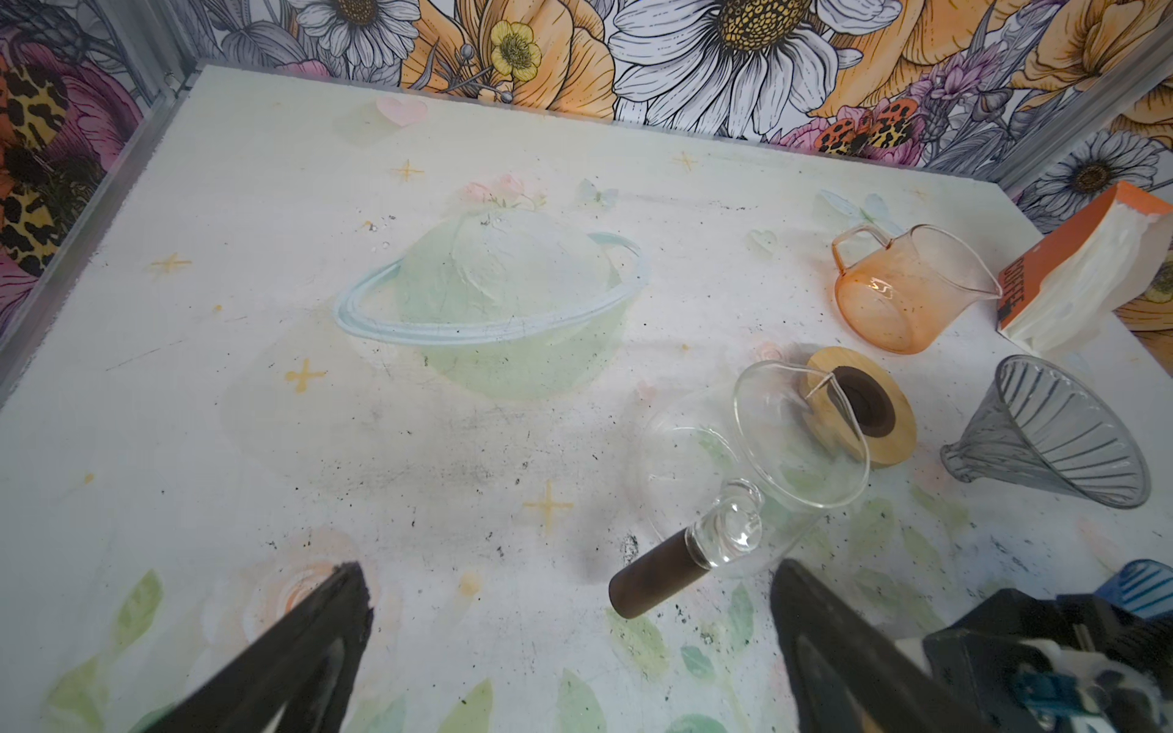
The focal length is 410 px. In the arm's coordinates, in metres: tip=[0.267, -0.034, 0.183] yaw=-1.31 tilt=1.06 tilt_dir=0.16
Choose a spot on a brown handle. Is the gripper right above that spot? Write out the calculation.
Brown handle: at (661, 581)
Going straight down, the gripper lands at: (510, 625)
Offset right in the picture ≈ 0.067 m
Offset up in the picture ≈ 0.014 m
Picture right, in the arm's axes = (cos(yaw), sin(yaw)) = (cos(-1.31), sin(-1.31)) = (0.258, -0.966)
Picture up, in the arm's axes = (-sin(yaw), cos(yaw)) = (0.966, 0.258)
Move = offset right · picture right + offset up · picture up = 0.067 · (0.258, -0.966) + 0.014 · (0.966, 0.258) = (0.031, -0.061) m
New position = tip + move = (0.267, -0.034) + (0.031, -0.061) = (0.298, -0.095) m
Length of the move = √(0.031² + (-0.061)²) = 0.068 m
Lined up (within 0.02 m)? 0.068 ≥ 0.02, so no
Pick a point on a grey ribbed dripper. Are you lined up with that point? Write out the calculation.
Grey ribbed dripper: at (1055, 438)
Going straight down, the gripper lands at: (510, 625)
Offset right in the picture ≈ 0.417 m
Offset up in the picture ≈ 0.115 m
Picture right, in the arm's axes = (cos(yaw), sin(yaw)) = (cos(-1.31), sin(-1.31)) = (0.258, -0.966)
Picture up, in the arm's axes = (-sin(yaw), cos(yaw)) = (0.966, 0.258)
Move = offset right · picture right + offset up · picture up = 0.417 · (0.258, -0.966) + 0.115 · (0.966, 0.258) = (0.219, -0.373) m
New position = tip + move = (0.267, -0.034) + (0.219, -0.373) = (0.486, -0.407) m
Length of the move = √(0.219² + (-0.373)²) = 0.433 m
Lined up (within 0.02 m)? 0.433 ≥ 0.02, so no
